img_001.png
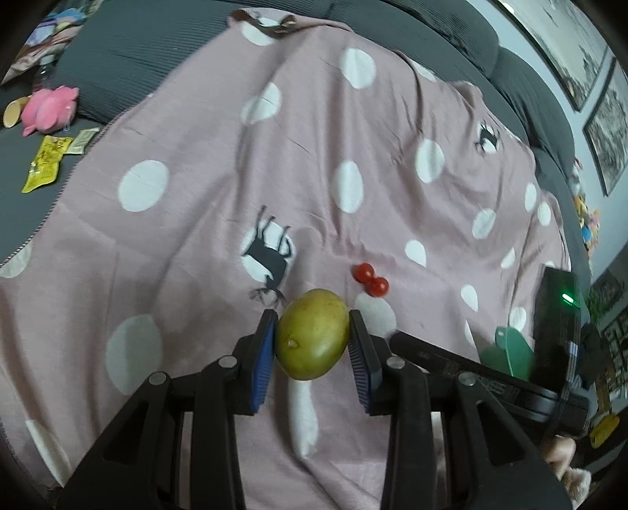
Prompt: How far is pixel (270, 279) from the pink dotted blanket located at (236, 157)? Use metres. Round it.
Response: 0.15 m

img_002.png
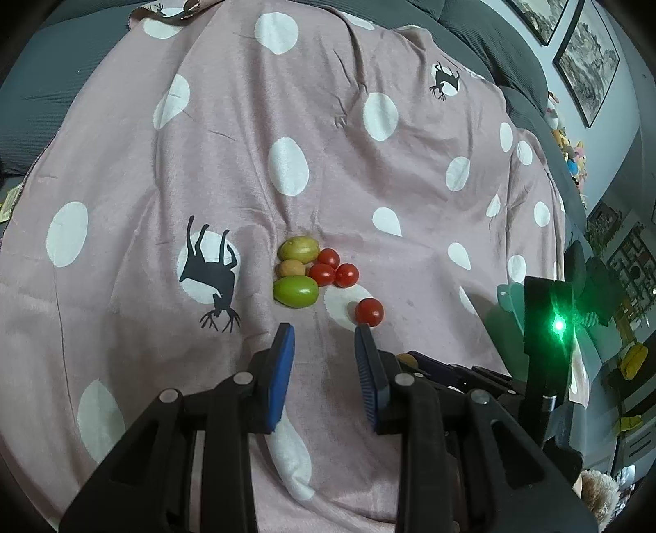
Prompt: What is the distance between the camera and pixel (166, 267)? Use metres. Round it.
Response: 0.19 m

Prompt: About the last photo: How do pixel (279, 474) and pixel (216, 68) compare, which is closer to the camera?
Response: pixel (279, 474)

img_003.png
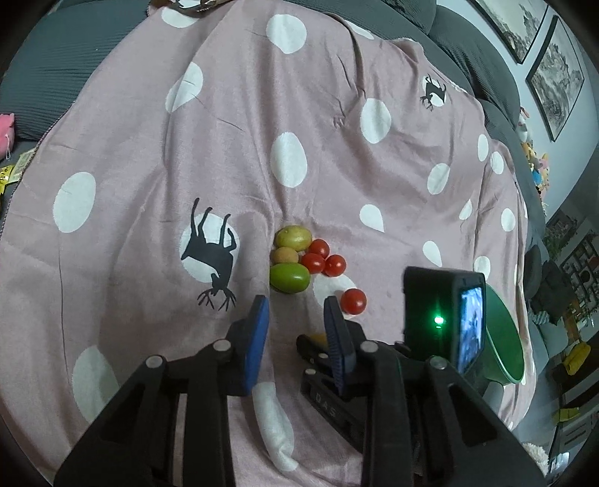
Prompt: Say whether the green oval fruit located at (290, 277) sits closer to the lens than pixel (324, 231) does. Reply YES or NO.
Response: YES

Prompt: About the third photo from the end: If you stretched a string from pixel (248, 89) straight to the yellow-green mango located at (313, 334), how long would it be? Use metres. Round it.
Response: 0.31 m

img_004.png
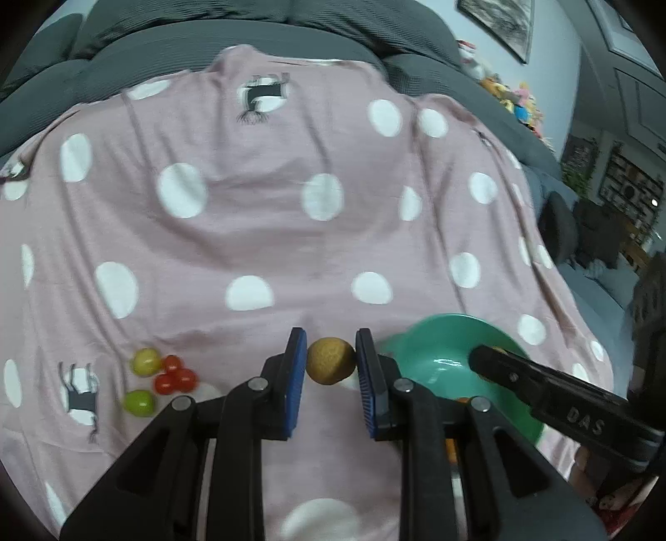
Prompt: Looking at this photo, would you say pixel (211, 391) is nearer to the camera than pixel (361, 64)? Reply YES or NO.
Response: YES

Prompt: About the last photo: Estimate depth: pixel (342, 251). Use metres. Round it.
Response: 0.42 m

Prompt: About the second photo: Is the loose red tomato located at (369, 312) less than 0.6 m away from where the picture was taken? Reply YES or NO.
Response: YES

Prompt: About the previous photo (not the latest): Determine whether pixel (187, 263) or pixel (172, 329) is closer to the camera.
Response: pixel (172, 329)

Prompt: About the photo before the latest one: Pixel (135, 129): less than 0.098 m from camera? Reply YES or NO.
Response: NO

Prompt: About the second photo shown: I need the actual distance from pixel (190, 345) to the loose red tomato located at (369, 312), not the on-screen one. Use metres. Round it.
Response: 0.18 m

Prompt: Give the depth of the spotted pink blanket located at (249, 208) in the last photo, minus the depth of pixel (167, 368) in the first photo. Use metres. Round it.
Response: 0.18 m

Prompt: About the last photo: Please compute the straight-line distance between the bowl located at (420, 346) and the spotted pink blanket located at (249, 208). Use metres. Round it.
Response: 0.28 m

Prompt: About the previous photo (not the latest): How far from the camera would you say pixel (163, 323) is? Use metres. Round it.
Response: 0.16 m

